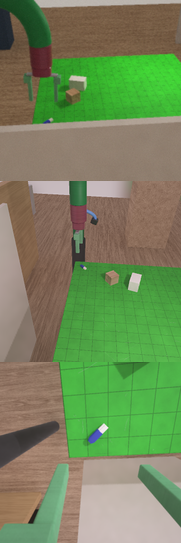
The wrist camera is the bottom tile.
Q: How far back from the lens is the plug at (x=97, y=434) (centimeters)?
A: 22.6 cm
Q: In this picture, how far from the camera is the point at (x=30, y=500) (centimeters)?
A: 105.3 cm
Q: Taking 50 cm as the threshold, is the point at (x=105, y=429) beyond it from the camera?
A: no
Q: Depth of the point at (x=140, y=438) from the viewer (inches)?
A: 9.6 in
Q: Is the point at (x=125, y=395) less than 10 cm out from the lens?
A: no
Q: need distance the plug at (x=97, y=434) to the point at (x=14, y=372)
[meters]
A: 1.007 m
